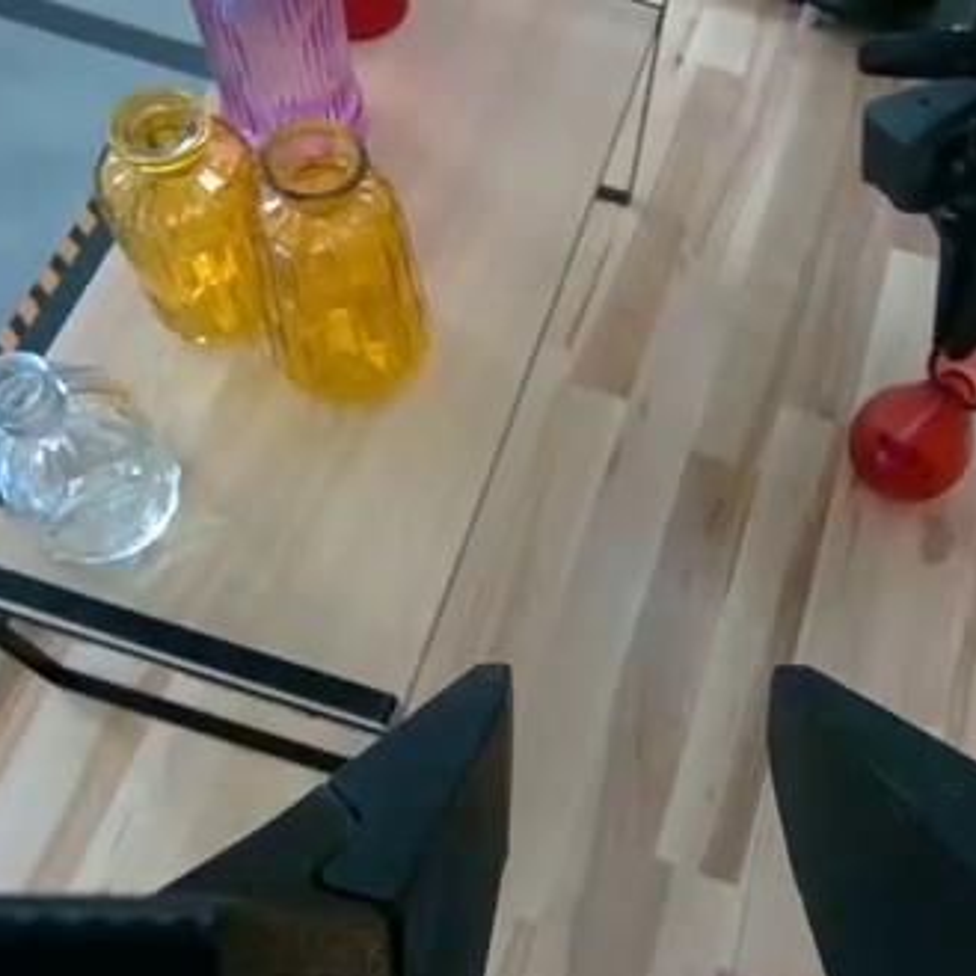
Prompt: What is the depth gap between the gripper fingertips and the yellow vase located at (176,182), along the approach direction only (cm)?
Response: Roughly 26.5 cm.

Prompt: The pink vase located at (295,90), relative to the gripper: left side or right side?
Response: Left.

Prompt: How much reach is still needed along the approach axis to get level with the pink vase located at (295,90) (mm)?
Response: Roughly 358 mm.

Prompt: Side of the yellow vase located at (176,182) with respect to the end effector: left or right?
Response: Left.

